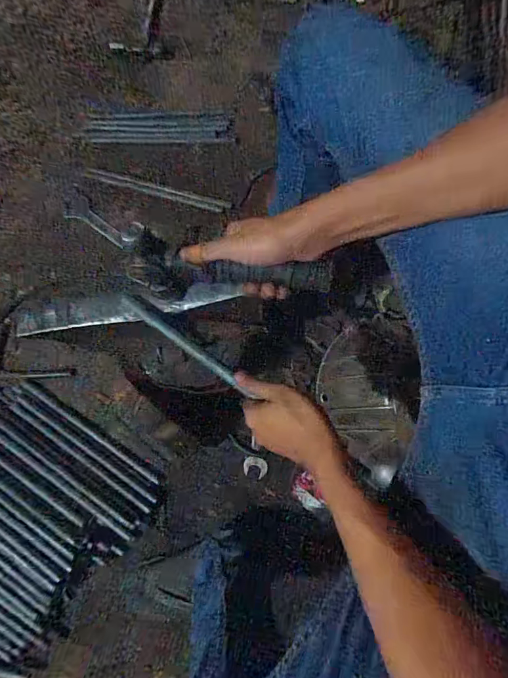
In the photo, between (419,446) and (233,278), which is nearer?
(419,446)

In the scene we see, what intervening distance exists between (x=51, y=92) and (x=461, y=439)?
1.395ft

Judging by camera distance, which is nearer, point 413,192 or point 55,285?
point 413,192

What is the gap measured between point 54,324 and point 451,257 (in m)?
0.446

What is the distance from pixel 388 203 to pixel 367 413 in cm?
43.8

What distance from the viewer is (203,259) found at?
39.8cm

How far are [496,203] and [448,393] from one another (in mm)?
164

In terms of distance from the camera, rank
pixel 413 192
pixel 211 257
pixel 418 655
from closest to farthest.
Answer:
pixel 418 655, pixel 413 192, pixel 211 257

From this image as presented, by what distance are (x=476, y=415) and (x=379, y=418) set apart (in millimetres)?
348

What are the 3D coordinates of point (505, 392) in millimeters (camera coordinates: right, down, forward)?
(210, 45, 342)

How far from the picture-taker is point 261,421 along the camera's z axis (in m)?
0.413

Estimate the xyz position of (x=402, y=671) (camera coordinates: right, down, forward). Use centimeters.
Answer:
(9.0, 20.1, 24.8)

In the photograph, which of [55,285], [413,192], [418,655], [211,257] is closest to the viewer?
[418,655]

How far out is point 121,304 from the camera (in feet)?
1.608

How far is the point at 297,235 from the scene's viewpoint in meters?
0.374

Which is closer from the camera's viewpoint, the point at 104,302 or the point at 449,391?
the point at 449,391

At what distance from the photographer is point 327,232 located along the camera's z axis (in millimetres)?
372

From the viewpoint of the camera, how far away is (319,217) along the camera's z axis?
36.7 centimetres

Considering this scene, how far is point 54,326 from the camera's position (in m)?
0.498

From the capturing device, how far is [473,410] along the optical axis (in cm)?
35.0

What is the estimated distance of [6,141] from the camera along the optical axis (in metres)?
0.341

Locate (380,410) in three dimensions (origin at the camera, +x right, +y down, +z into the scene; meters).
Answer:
(0.212, 0.119, 0.688)
